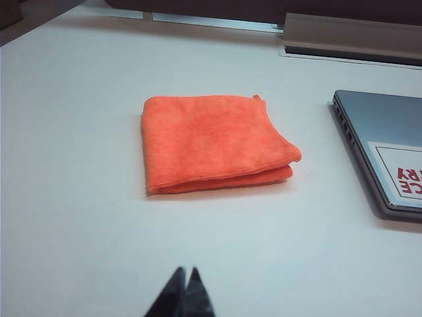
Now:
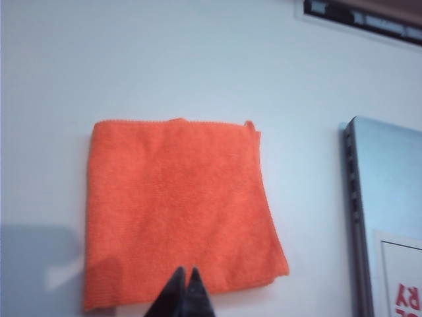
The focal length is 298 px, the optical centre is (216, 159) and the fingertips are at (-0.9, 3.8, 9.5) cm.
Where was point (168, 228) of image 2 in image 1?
[205, 144]
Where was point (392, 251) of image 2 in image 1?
[387, 152]
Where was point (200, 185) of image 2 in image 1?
[225, 125]
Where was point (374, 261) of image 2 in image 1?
[373, 158]
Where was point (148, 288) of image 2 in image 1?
[196, 173]
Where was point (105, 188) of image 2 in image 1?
[156, 129]
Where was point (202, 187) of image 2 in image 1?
[226, 125]
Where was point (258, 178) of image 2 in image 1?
[267, 120]
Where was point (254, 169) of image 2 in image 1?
[263, 116]
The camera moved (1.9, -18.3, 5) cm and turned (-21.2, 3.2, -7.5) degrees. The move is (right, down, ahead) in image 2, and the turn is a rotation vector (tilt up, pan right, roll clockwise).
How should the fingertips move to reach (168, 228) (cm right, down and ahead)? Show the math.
Same point in image 1: (205, 144)
Lens distortion: small
Without the rotation = (205, 144) rotated by (21.2, -3.2, 7.5) degrees = (196, 23)
Shift in y = 23 - 228 = -205 px
Pixels from centre = 23 - 159 = -136 px
Depth = (focal length × move down - pixels from centre × move ahead) / shift = (298 × (-18.3) - (-136) × 5) / (-205) = (-5453.4 - (-680)) / (-205) = -4773.4 / (-205) = 23.3 cm
Right of the camera = (x - centre x) × depth / focal length = (168 - 216) × 23.3 / 298 = -3.8 cm
Down from the camera = (y - centre y) × depth / focal length = (228 - 159) × 23.3 / 298 = 5.4 cm
From the fingertips = (right, down, depth) - fingertips = (-3.8, 5.4, 23.3) - (-0.9, 3.8, 9.5) = (-2.9, 1.6, 13.8) cm
Is that point where the fingertips would close? no
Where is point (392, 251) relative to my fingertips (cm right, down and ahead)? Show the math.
Same point in image 1: (387, 152)
Lens distortion: small
Without the rotation = (387, 152) rotated by (21.2, -3.2, 7.5) degrees = (383, 61)
Shift in y = 61 - 251 = -190 px
Pixels from centre = 61 - 159 = -98 px
Depth = (focal length × move down - pixels from centre × move ahead) / shift = (298 × (-18.3) - (-98) × 5) / (-190) = (-5453.4 - (-490)) / (-190) = -4963.4 / (-190) = 26.1 cm
Right of the camera = (x - centre x) × depth / focal length = (392 - 216) × 26.1 / 298 = 15.4 cm
Down from the camera = (y - centre y) × depth / focal length = (251 - 159) × 26.1 / 298 = 8.1 cm
From the fingertips = (right, down, depth) - fingertips = (15.4, 8.1, 26.1) - (-0.9, 3.8, 9.5) = (16.3, 4.3, 16.6) cm
Is that point where the fingertips would close? no
